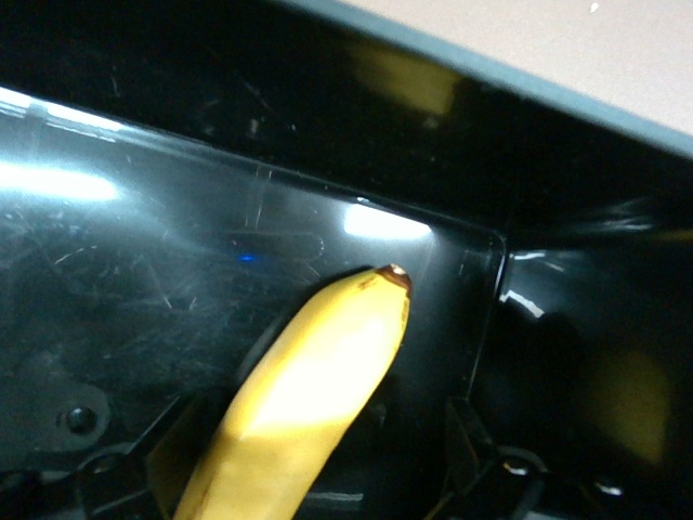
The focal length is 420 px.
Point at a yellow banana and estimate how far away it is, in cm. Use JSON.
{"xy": [313, 401], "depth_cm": 12.9}
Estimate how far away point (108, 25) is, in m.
0.09
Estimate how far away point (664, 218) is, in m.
0.11
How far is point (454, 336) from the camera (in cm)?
17.4
